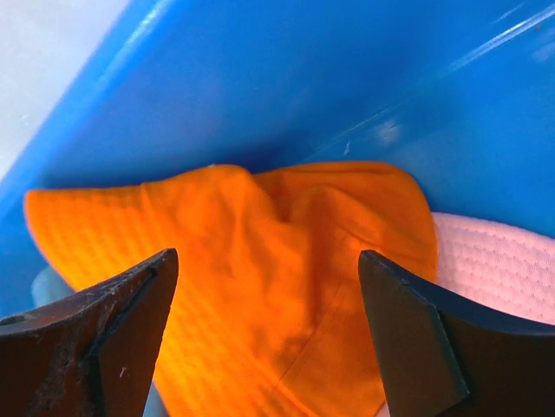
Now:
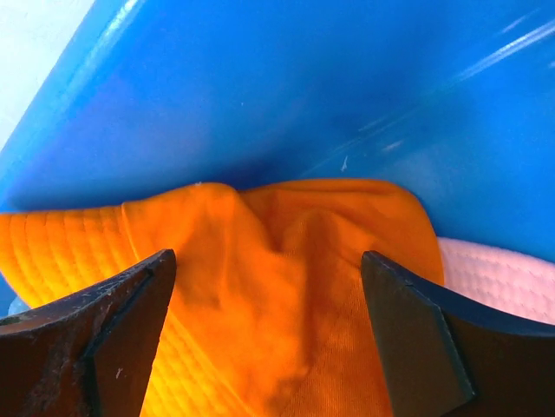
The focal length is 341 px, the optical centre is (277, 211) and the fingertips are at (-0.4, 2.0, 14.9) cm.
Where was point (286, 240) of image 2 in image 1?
[294, 218]
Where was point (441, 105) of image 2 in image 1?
[433, 94]
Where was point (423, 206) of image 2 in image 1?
[418, 184]
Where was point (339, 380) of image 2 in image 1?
[341, 340]
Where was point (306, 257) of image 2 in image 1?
[311, 232]
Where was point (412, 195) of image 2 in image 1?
[408, 175]
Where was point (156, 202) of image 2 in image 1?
[173, 182]
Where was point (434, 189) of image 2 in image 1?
[427, 169]
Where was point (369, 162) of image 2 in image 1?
[370, 146]
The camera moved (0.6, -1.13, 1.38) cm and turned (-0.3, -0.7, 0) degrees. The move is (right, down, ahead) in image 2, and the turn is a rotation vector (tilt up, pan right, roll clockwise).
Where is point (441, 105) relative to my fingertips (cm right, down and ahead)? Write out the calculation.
In image 1: (433, 94)
Lens distortion: small
With the camera's turn undone = (433, 94) rotated by (0.3, 0.7, 0) degrees = (438, 91)
Parallax in y = 91 − 105 = -14 px
Pixels from centre = 91 − 211 = -120 px
Depth = (focal length × move down − pixels from centre × move ahead) ÷ parallax = (341 × (-1.13) − (-120) × 1.38) ÷ (-14) = (-385.33 − (-165.6)) ÷ (-14) = -219.73 ÷ (-14) = 15.7 cm
Right of the camera = (x − centre x) × depth ÷ focal length = (441 − 277) × 15.7 ÷ 341 = 7.6 cm
Down from the camera = (y − centre y) × depth ÷ focal length = (105 − 211) × 15.7 ÷ 341 = -4.9 cm
Offset = (right, down, depth) − fingertips = (7.6, -4.9, 15.7) − (-0.4, 2.0, 14.9) = (8.0, -6.9, 0.8) cm
Between the fingers? no
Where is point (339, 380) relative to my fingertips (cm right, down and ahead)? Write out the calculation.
In image 1: (341, 340)
Lens distortion: small
With the camera's turn undone = (341, 340) rotated by (0.3, 0.7, 0) degrees = (345, 338)
Parallax in y = 338 − 380 = -42 px
Pixels from centre = 338 − 211 = 127 px
Depth = (focal length × move down − pixels from centre × move ahead) ÷ parallax = (341 × (-1.13) − 127 × 1.38) ÷ (-42) = (-385.33 − 175.26) ÷ (-42) = -560.59 ÷ (-42) = 13.3 cm
Right of the camera = (x − centre x) × depth ÷ focal length = (339 − 277) × 13.3 ÷ 341 = 2.4 cm
Down from the camera = (y − centre y) × depth ÷ focal length = (380 − 211) × 13.3 ÷ 341 = 6.6 cm
Offset = (right, down, depth) − fingertips = (2.4, 6.6, 13.3) − (-0.4, 2.0, 14.9) = (2.8, 4.6, -1.6) cm
Between the fingers? maybe
